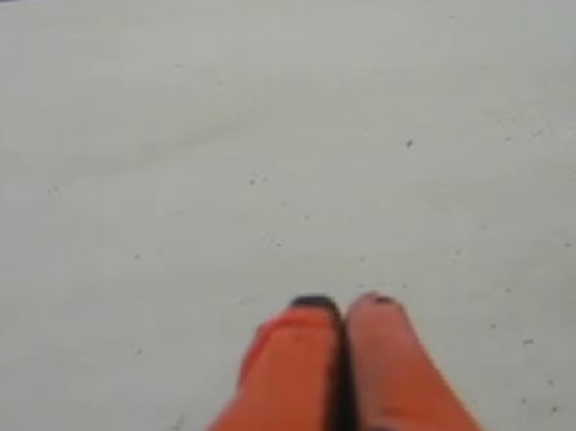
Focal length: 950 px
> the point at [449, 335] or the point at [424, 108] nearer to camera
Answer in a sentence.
The point at [449, 335] sits closer.
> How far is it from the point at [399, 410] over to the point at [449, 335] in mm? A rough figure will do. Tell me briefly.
About 294 mm apart.
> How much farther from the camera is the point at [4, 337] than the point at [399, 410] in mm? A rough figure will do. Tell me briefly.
About 314 mm.
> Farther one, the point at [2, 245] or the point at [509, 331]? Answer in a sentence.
That would be the point at [2, 245].
